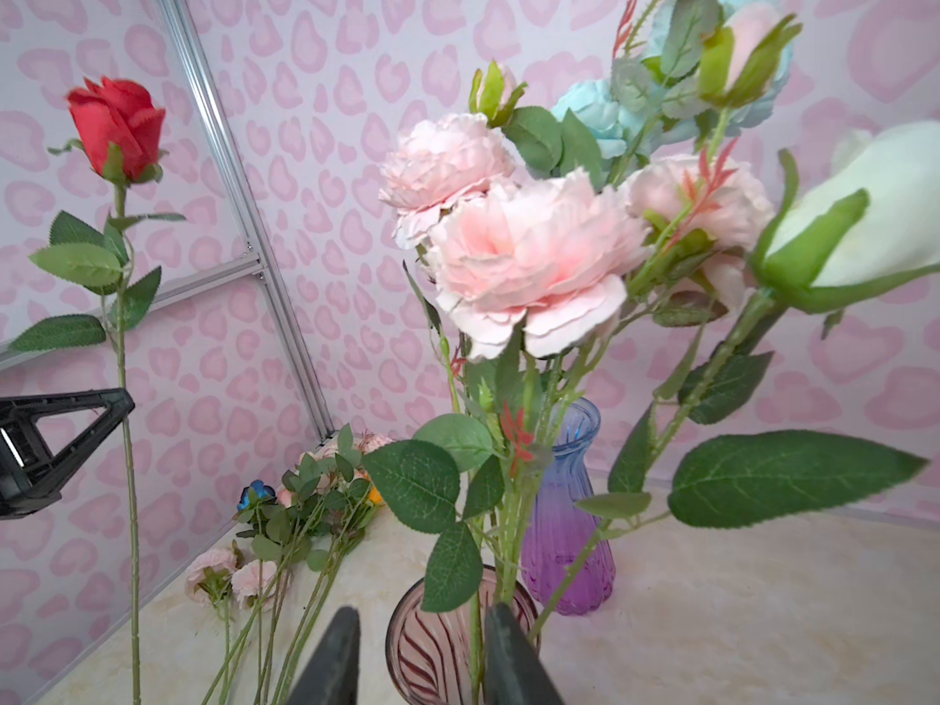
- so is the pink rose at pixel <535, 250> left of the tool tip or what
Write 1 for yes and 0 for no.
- 0
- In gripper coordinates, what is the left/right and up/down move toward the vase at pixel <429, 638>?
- 9mm to the right; 185mm down
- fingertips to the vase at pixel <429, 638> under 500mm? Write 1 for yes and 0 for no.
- 1
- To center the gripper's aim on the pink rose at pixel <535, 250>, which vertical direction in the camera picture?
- up
